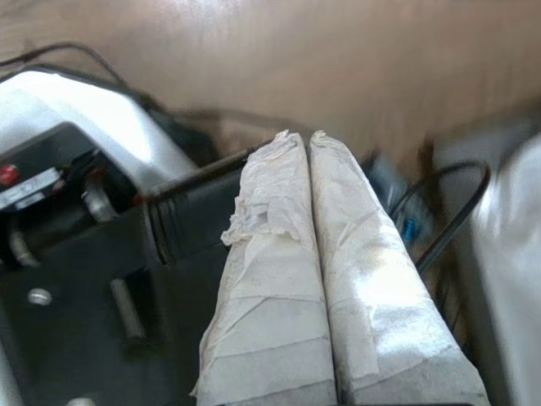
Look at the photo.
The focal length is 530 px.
Of the pair point (123, 67) and point (506, 304), the one farther out is point (123, 67).
The distance from point (536, 87) to point (131, 36) is 816 mm.
A string stretched from point (148, 75) to point (123, 67) would measure 50 mm.
In this image, the depth of point (466, 266) is roughly 953 mm.
